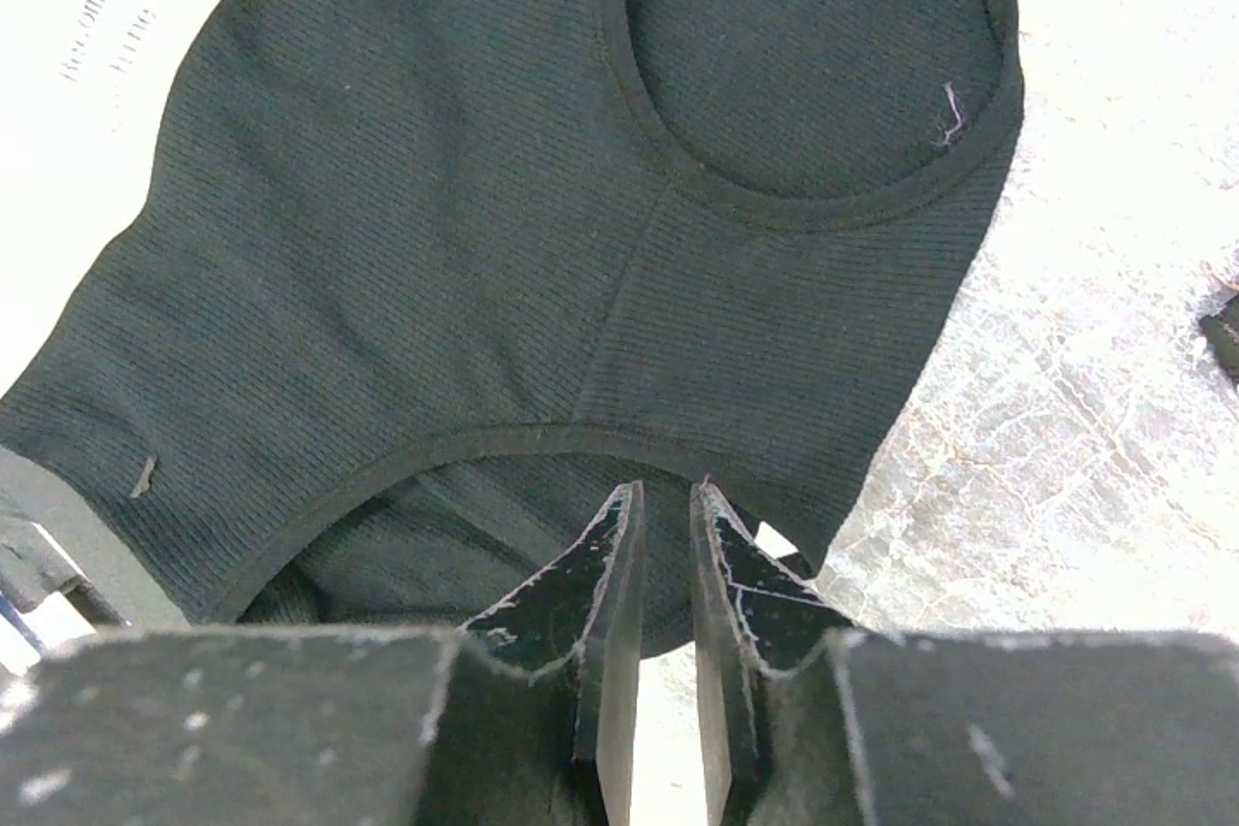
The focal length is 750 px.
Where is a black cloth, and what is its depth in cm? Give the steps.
Position in the image: (542, 253)
Endpoints: (57, 326), (942, 326)
Apparent size = 942 - 57 = 885 px
True size ~ 23.2 cm
Depth = focal length * true size / apparent size = 750 * 23.2 / 885 = 19.7 cm
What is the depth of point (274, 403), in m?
0.20
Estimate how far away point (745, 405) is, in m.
0.19
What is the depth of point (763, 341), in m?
0.19
